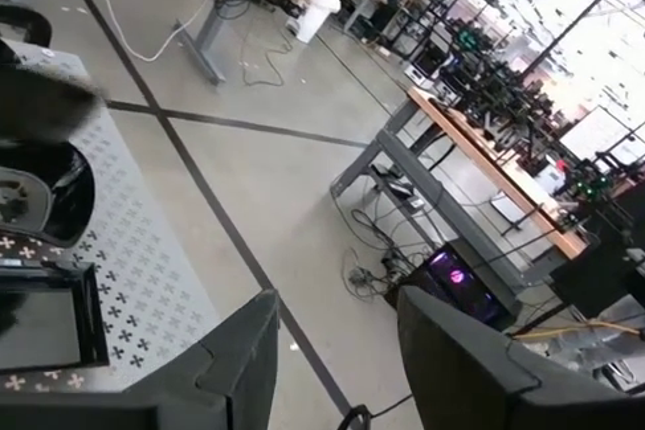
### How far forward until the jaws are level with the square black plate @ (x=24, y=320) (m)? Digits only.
0.086

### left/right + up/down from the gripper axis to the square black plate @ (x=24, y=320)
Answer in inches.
left by 5.7; down by 2.4

